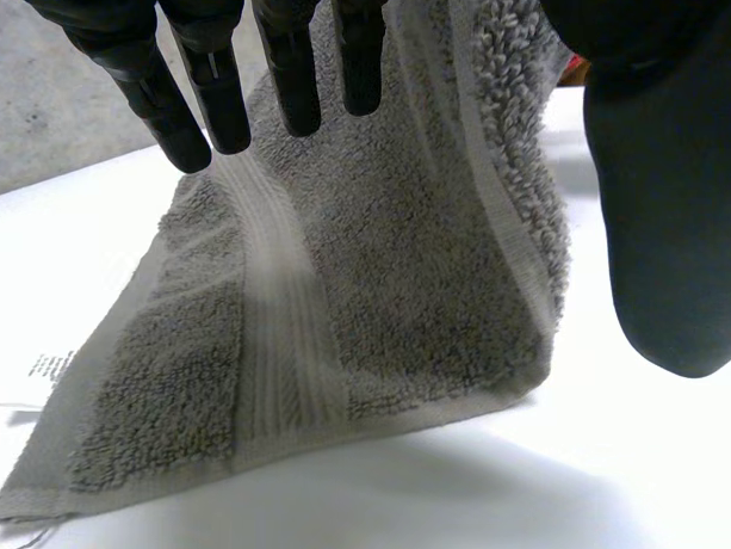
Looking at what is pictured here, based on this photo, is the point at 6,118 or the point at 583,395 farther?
the point at 6,118

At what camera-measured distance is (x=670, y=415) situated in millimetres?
201

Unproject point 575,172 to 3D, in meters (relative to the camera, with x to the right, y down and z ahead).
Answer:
(0.205, -0.100, 0.453)

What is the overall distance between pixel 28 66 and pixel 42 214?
9.08 inches

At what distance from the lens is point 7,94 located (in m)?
0.575

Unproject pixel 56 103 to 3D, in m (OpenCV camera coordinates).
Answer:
(-0.409, -0.227, 0.618)

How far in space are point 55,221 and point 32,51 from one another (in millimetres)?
272

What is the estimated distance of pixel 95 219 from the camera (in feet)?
1.549

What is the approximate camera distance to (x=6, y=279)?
1.226 ft

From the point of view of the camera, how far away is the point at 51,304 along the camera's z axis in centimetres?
34.4

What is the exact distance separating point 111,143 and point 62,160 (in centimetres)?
7.2

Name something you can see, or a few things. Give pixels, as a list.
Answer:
- towel (346, 320)
- small white label (47, 366)

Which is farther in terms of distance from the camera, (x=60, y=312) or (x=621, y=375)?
(x=60, y=312)

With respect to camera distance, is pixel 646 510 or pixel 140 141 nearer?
pixel 646 510

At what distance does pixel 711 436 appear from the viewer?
0.190 meters

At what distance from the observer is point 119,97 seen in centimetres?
68.0

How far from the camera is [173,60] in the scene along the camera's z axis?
0.729 meters

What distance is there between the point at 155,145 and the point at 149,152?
0.132 ft
